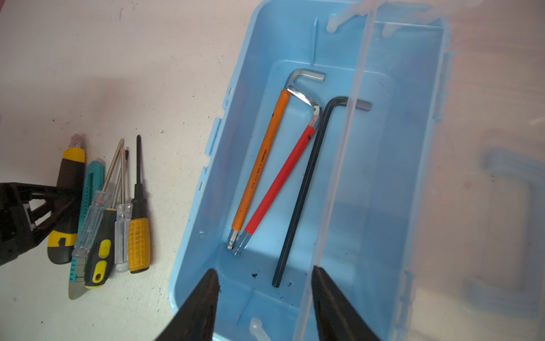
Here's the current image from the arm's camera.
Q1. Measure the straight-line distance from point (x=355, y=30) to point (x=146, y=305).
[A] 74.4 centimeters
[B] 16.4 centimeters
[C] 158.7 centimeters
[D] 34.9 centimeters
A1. D

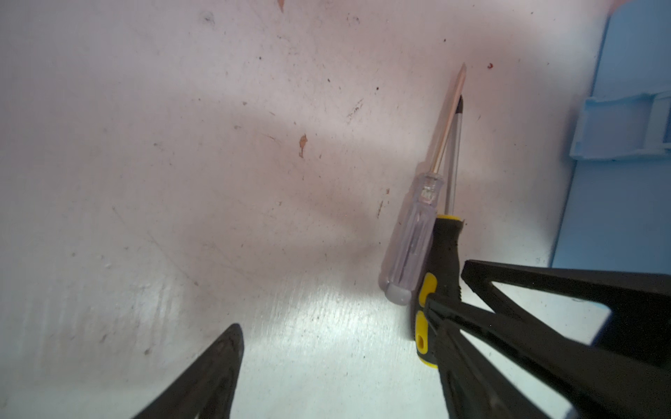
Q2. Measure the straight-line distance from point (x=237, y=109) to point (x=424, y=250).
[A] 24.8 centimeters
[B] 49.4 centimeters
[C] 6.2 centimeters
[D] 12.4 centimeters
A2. D

